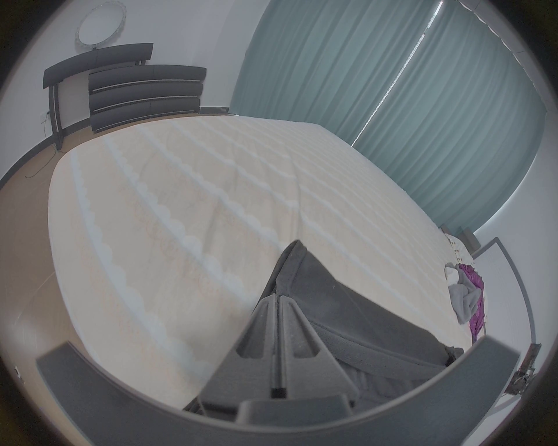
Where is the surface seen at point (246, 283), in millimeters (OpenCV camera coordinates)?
(-32, 60, 143)

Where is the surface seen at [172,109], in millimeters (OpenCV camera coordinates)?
(-1126, -1207, 1153)

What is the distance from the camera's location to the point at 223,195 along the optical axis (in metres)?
0.202

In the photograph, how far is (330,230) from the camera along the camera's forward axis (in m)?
0.249

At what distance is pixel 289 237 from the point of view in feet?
0.661

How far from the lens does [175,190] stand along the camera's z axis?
0.175 meters

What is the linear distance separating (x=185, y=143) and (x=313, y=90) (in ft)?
5.231

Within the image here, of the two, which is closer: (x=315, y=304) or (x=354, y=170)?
(x=315, y=304)

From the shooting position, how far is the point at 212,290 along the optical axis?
125 mm

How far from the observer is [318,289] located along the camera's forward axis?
0.158 metres

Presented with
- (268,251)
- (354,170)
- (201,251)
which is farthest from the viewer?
(354,170)

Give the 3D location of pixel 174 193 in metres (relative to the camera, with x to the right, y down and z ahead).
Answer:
(-0.135, -0.039, 0.170)

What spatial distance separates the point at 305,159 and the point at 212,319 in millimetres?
421

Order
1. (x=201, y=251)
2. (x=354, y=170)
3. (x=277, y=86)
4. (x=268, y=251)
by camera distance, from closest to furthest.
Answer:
(x=201, y=251)
(x=268, y=251)
(x=354, y=170)
(x=277, y=86)

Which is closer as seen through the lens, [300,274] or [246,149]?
[300,274]

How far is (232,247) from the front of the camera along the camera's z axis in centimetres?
16.1

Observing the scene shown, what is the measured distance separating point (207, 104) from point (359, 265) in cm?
219.2

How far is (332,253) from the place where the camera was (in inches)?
8.55

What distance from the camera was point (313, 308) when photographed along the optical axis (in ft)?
0.468

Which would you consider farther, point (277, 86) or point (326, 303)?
point (277, 86)

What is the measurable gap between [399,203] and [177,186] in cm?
84.8

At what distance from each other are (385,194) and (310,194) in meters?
0.497

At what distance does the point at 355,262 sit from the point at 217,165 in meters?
0.285
